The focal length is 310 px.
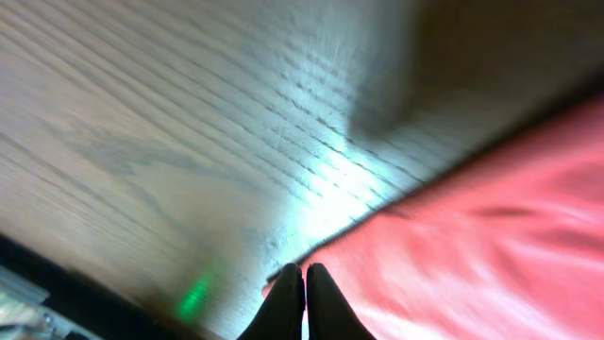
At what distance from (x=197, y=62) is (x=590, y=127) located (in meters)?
0.13

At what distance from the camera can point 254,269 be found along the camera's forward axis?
0.17m

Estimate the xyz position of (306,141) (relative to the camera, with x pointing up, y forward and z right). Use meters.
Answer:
(0.011, 0.118, 0.001)

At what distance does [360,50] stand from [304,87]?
23 mm

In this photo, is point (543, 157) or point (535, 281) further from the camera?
point (535, 281)

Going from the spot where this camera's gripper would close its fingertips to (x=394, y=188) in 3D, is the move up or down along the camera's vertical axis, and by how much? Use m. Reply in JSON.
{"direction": "up", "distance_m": 0.027}

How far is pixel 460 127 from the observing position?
9.7 cm

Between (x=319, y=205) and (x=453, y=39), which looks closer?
(x=453, y=39)

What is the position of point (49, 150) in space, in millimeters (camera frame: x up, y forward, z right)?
(11, 173, -146)

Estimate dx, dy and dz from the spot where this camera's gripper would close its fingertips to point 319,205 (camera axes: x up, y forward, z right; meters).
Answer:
(0.019, 0.038, 0.007)

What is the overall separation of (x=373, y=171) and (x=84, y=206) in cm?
18.7

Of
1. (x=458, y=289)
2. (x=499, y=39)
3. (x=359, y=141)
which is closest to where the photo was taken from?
(x=499, y=39)

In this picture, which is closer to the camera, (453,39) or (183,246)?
(453,39)

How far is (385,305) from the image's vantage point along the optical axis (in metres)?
0.15

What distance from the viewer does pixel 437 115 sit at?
9.7 cm

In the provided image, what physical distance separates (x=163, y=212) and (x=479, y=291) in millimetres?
162

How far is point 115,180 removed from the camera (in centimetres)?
16.9

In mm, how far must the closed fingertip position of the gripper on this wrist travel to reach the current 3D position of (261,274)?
87

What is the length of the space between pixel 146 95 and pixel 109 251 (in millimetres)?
146

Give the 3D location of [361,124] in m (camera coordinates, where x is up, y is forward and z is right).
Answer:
(0.016, 0.107, 0.020)

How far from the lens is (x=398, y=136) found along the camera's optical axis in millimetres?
105

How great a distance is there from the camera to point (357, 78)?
0.324 ft

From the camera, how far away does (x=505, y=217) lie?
10.7 centimetres

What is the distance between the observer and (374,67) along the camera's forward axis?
0.313 ft

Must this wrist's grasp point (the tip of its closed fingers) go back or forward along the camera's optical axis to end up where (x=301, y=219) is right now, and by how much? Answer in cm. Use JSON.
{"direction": "forward", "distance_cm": 4.6}

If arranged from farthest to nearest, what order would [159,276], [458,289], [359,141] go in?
1. [159,276]
2. [458,289]
3. [359,141]

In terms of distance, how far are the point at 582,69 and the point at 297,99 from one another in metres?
0.08
